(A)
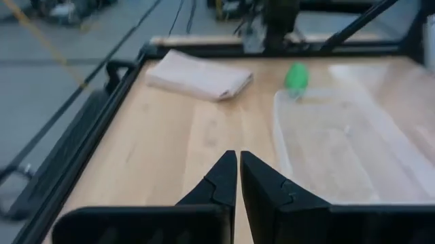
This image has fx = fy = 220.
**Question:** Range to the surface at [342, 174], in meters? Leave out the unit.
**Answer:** 0.325

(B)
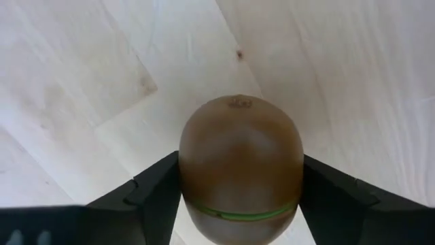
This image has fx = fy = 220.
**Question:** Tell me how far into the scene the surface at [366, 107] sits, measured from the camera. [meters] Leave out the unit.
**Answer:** 0.115

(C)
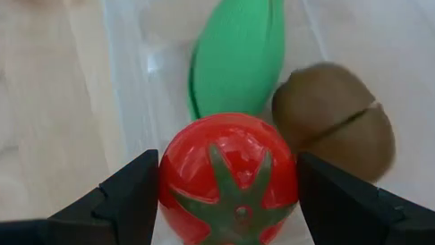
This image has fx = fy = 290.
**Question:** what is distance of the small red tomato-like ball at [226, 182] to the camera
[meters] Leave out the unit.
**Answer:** 0.095

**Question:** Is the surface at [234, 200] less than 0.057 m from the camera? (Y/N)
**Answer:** N

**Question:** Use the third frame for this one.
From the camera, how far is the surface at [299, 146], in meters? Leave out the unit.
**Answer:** 0.135

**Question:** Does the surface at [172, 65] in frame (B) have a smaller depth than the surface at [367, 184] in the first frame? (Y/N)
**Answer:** Y

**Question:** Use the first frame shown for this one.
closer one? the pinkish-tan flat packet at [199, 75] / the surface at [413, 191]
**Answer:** surface at [413, 191]

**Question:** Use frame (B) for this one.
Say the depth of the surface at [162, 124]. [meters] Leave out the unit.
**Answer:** 0.123

